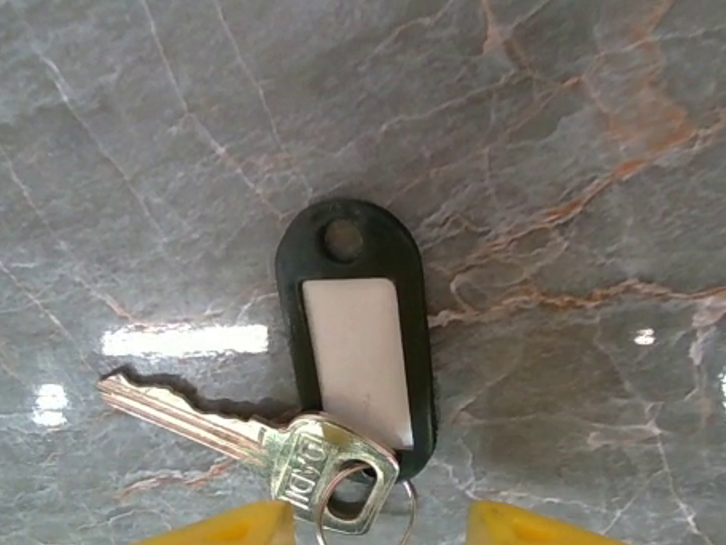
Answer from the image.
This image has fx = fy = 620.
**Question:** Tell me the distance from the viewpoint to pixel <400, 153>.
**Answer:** From where the picture was taken, pixel <400, 153> is about 87 mm away.

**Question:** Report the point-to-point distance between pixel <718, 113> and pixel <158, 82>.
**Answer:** From pixel <718, 113> to pixel <158, 82> it is 75 mm.

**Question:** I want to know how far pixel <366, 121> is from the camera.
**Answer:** Along the camera's viewing axis, pixel <366, 121> is 86 mm out.

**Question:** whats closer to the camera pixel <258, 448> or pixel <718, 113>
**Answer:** Comparing pixel <258, 448> with pixel <718, 113>, the nearer to the camera is pixel <718, 113>.

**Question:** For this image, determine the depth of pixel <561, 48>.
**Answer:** Pixel <561, 48> sits 79 mm from the camera.

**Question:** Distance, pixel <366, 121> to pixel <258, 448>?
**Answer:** The direct distance between pixel <366, 121> and pixel <258, 448> works out to 57 mm.

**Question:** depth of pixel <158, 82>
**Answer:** The scene depth at pixel <158, 82> is 89 mm.

